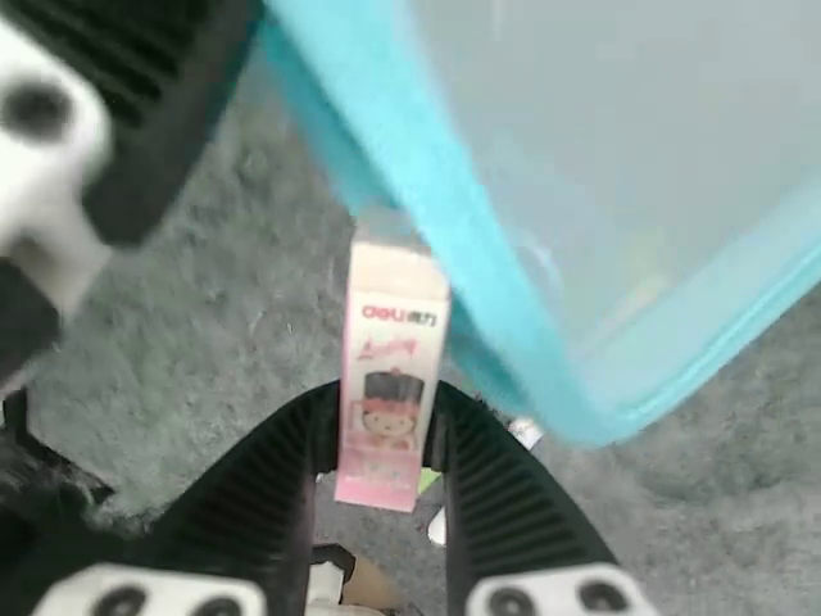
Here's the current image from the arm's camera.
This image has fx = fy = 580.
**What's the minimum gripper opening that fits around the pink eraser at pixel (391, 366)?**
0.7 inches

**Please tell me the depth of the pink eraser at pixel (391, 366) as seen from the camera.**
4.4 inches

